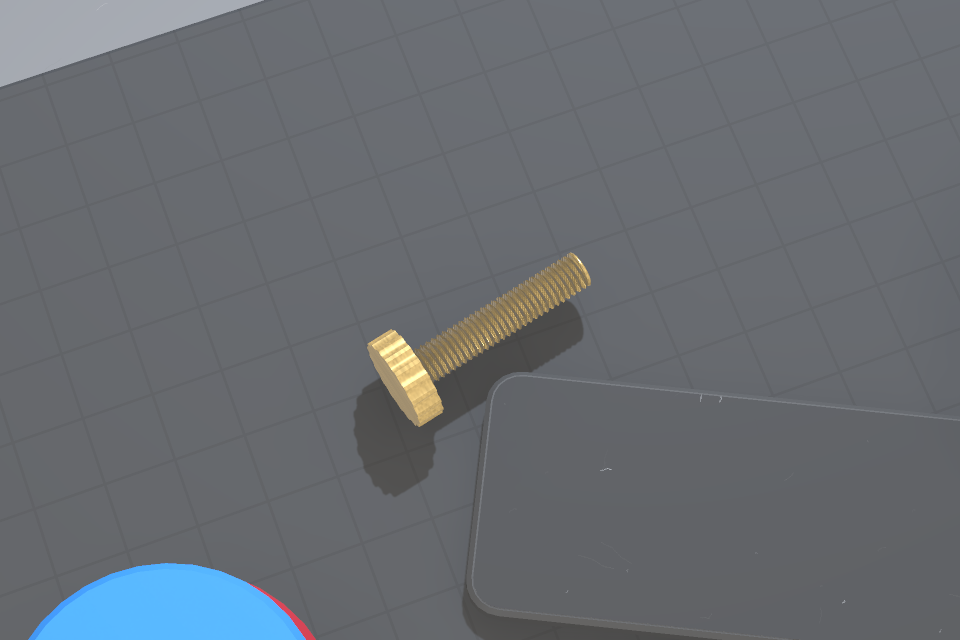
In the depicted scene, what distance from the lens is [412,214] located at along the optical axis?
758mm

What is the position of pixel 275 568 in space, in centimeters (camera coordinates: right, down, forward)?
(-6.0, 7.2, 72.0)

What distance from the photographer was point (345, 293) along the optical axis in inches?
29.50

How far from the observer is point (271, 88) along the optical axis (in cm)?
77.3

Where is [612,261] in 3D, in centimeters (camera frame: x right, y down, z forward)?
(4.0, -1.8, 75.3)

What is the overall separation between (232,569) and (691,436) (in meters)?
0.140

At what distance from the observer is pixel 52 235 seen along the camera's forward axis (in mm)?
755

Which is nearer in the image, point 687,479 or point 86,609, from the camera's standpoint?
point 86,609

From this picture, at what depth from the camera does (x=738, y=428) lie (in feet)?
2.382

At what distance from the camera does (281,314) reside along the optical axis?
2.450 feet

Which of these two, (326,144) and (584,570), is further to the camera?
(326,144)

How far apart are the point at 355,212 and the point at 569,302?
0.072 m

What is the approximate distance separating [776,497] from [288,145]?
0.611 ft

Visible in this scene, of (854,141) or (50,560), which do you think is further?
(854,141)

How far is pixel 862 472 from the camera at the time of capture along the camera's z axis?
2.368ft

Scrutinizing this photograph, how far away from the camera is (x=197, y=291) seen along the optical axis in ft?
2.458

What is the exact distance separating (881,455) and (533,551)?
10.6 cm
